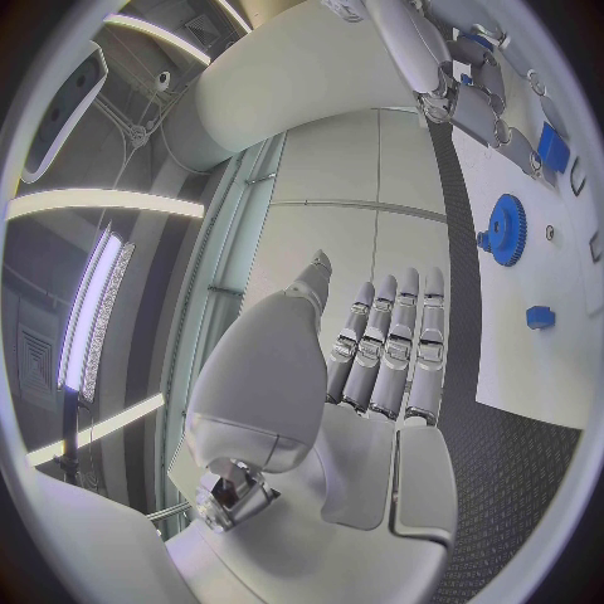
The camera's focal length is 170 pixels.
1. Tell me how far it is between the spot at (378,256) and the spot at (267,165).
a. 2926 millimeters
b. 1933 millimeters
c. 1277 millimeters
b.
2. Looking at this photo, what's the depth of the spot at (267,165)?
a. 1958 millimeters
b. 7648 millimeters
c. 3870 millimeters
a.
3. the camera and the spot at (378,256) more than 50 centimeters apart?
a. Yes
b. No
a.
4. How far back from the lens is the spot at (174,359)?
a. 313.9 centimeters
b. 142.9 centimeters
b.
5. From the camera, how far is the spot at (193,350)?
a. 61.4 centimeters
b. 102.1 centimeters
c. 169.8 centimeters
c.
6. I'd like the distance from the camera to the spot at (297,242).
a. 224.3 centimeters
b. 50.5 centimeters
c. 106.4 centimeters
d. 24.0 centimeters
c.
